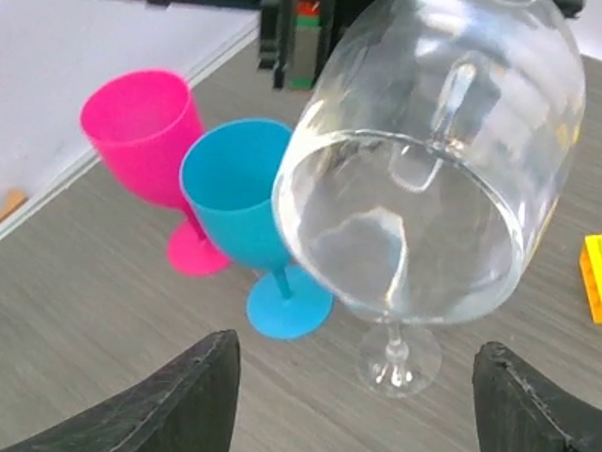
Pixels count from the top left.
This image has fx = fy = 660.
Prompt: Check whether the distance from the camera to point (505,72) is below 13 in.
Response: Yes

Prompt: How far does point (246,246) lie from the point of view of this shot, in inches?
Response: 17.6 in

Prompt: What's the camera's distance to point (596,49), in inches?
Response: 27.1 in

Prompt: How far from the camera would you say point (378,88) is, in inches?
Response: 5.8 in

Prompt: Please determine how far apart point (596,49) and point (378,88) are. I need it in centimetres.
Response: 63.7 cm

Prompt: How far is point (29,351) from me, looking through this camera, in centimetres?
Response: 58.7 cm

